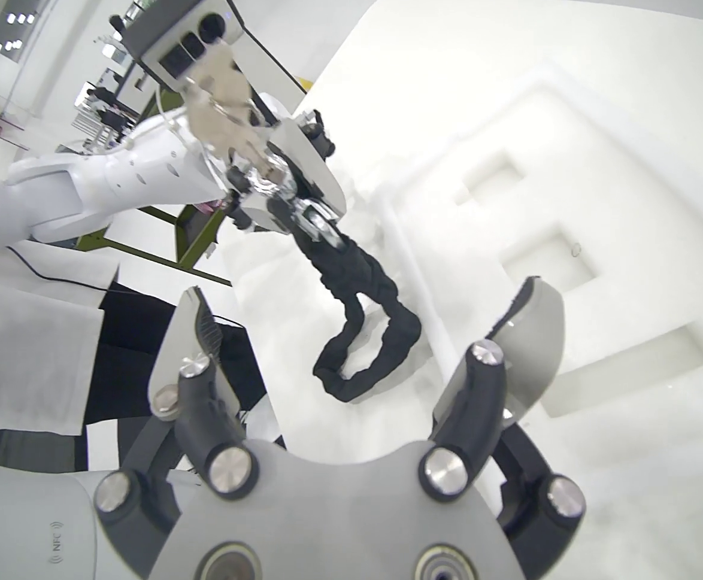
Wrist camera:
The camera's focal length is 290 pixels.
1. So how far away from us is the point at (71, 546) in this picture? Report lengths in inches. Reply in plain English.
The z-distance from the camera to the point at (71, 546) is 9.8 inches.
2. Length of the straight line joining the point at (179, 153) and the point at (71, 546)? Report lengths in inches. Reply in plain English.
The Euclidean distance from the point at (179, 153) to the point at (71, 546) measures 16.2 inches.
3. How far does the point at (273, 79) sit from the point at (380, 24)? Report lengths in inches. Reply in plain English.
Taking depth into account, the point at (380, 24) and the point at (273, 79) are 44.4 inches apart.
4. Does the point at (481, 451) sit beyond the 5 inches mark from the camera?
no
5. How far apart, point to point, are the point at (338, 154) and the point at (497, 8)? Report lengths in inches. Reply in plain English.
In the real scene, the point at (338, 154) and the point at (497, 8) are separated by 10.8 inches, point to point.
